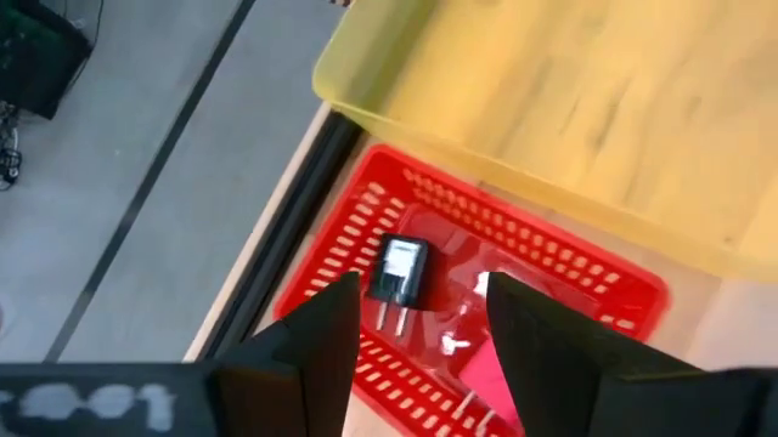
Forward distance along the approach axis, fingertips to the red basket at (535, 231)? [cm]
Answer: 6.8 centimeters
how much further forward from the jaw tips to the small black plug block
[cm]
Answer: 9.6 centimeters
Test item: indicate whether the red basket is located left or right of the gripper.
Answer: right
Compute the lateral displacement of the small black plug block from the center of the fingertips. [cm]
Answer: 0.6 centimeters left
